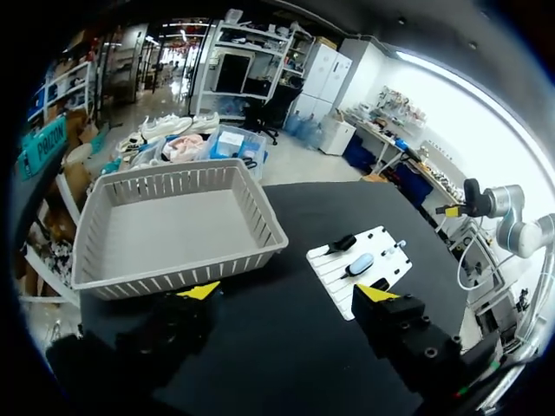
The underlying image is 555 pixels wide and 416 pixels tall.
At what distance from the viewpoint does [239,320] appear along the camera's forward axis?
23.2 centimetres

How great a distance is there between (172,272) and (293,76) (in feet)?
7.882

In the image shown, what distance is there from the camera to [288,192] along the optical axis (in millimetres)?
488

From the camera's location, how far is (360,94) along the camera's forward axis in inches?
116.94

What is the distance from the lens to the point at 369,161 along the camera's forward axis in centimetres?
288.5

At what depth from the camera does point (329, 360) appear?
218mm

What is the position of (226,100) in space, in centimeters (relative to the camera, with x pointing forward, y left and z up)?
(246.9, 106.3, 196.4)

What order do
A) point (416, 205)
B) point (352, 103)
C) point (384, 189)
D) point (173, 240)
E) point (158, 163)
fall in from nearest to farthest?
1. point (173, 240)
2. point (158, 163)
3. point (384, 189)
4. point (416, 205)
5. point (352, 103)

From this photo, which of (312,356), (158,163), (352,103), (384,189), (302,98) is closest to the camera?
(312,356)

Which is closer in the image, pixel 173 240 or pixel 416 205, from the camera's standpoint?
pixel 173 240

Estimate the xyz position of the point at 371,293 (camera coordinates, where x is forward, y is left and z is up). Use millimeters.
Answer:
(84, -43, -40)

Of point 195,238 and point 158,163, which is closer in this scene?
point 195,238

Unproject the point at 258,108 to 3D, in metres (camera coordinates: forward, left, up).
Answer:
(2.393, 0.478, 1.664)

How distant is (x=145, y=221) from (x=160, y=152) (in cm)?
58.5

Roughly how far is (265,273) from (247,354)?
14.3cm

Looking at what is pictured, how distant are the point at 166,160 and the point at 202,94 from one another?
2.378 metres

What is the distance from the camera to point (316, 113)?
10.286 ft

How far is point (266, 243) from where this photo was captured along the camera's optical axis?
310 millimetres

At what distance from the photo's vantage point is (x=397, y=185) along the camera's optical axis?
8.528 feet

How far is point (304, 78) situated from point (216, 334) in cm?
347.5

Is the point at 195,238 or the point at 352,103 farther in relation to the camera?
the point at 352,103

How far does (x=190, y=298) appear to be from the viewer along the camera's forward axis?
73 millimetres

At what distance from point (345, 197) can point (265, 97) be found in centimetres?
273.8
